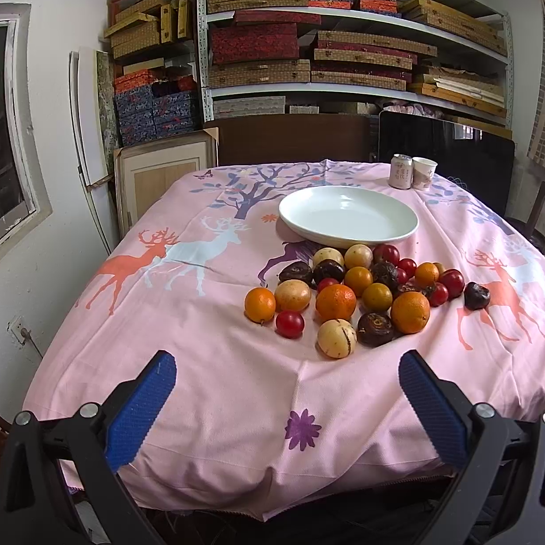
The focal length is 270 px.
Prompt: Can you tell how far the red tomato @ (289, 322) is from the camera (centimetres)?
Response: 28.5 centimetres

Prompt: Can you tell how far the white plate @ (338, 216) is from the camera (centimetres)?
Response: 52.0 centimetres

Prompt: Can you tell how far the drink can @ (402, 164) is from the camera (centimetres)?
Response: 64.8 centimetres

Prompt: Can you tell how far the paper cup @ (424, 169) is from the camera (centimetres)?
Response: 64.0 centimetres

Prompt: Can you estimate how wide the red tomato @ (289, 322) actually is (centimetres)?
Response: 3.1 centimetres

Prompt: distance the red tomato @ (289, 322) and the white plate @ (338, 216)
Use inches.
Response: 12.0 inches

